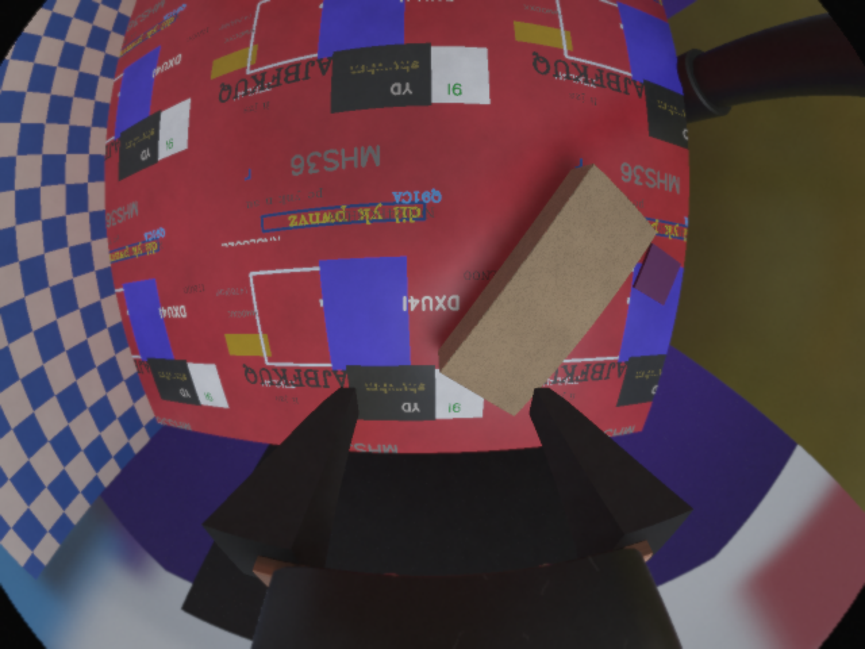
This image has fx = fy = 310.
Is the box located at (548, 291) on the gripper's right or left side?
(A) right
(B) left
A

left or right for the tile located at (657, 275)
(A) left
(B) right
B

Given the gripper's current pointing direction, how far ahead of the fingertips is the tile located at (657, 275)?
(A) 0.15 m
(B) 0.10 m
A

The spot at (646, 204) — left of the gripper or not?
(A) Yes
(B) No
B

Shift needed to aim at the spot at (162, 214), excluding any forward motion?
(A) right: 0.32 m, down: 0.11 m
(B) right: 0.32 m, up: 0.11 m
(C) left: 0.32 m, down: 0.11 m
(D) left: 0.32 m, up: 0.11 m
D

